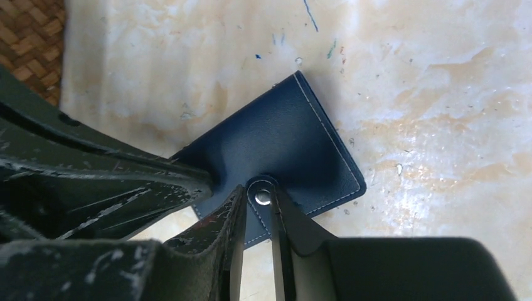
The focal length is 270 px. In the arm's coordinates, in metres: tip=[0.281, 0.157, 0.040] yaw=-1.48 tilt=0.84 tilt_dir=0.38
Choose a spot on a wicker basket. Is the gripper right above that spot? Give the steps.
Wicker basket: pixel (32, 18)
Where the gripper would land: (263, 187)
Error right in the image ≈ -0.162 m
Error up in the image ≈ 0.108 m
Image right, in the arm's axes = (cos(yaw), sin(yaw)) = (cos(-1.48), sin(-1.48)) = (0.091, -0.996)
Image up, in the arm's axes = (-sin(yaw), cos(yaw)) = (0.996, 0.091)
Move = error right × image right + error up × image up = -0.162 × (0.091, -0.996) + 0.108 × (0.996, 0.091) = (0.093, 0.171) m
Goal = tip + move = (0.281, 0.157) + (0.093, 0.171) = (0.374, 0.328) m
Distance to move = √(0.093² + 0.171²) = 0.195 m
Lined up (within 0.02 m)? 0.195 ≥ 0.02, so no
